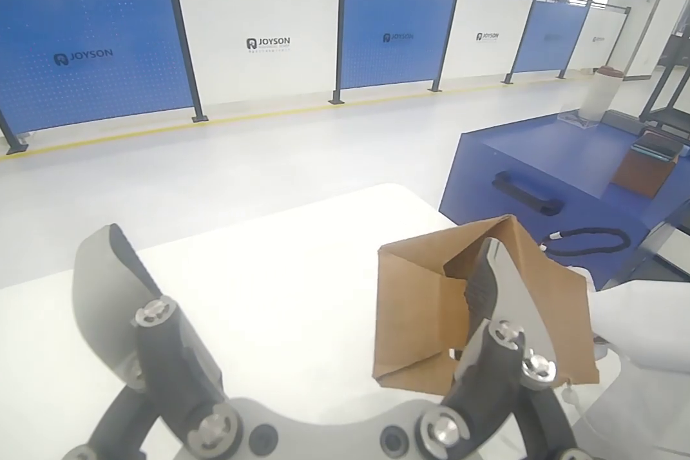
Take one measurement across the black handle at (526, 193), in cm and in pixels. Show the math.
Actual size: about 14.0 cm
Edges: (495, 177), (559, 211)
Size in the image = sqrt((559 - 495)^2 + (211 - 177)^2) = 72 px
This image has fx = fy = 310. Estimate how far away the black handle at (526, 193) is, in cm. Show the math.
Distance = focal length * actual size / size in the image = 310 * 14.0 / 72 = 60.3 cm
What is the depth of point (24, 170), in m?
2.220
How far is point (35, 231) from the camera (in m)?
1.683
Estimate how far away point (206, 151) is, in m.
2.471
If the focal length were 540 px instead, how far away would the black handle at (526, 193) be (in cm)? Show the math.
Distance = focal length * actual size / size in the image = 540 * 14.0 / 72 = 105.0 cm
